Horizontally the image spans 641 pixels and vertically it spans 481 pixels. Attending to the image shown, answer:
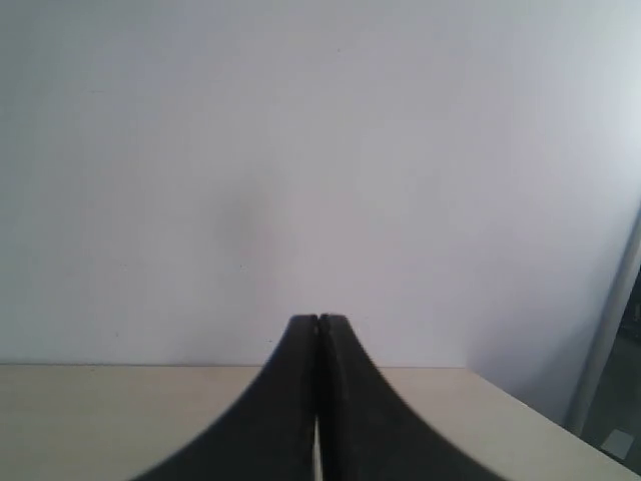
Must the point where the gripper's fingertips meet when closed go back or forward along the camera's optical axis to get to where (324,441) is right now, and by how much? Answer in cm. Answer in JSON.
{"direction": "back", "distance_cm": 2.3}

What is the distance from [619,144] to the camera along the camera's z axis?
1129mm

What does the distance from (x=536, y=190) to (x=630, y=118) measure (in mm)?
314

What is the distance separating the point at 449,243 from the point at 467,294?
134 mm

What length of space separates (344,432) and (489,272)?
3.311ft

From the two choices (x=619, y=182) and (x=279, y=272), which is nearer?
(x=279, y=272)

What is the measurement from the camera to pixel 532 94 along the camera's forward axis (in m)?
0.94

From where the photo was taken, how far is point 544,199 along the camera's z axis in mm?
1051

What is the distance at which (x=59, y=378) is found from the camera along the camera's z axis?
62.4cm

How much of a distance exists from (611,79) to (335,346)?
116.8cm

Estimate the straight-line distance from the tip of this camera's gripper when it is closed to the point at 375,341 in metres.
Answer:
0.80

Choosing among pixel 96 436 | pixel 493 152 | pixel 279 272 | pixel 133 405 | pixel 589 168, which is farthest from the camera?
pixel 589 168

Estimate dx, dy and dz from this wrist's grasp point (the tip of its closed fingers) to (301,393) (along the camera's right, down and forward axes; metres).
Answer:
(-0.004, -0.003, -0.038)

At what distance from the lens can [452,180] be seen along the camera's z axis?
0.89 metres

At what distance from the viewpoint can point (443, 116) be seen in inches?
33.11

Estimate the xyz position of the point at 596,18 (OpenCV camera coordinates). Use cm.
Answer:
(53.7, -38.6, 96.1)

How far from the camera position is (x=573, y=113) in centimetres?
101.5

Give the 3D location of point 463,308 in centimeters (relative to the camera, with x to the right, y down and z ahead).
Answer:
(29.4, 18.1, 100.1)

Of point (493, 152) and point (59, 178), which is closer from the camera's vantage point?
point (59, 178)

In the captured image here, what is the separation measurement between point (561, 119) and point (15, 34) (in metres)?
0.94

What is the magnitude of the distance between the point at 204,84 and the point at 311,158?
0.19 meters

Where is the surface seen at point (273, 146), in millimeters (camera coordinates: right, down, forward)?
(-63, -102, 699)

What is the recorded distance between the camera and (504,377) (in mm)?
1136

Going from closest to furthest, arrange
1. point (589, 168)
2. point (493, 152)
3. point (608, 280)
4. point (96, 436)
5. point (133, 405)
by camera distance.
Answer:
point (96, 436)
point (133, 405)
point (493, 152)
point (589, 168)
point (608, 280)

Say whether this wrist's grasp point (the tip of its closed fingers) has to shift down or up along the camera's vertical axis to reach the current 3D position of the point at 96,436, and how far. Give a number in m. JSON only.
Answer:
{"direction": "down", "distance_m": 0.200}

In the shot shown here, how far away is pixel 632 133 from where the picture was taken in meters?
1.14

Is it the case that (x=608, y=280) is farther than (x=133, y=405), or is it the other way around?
(x=608, y=280)
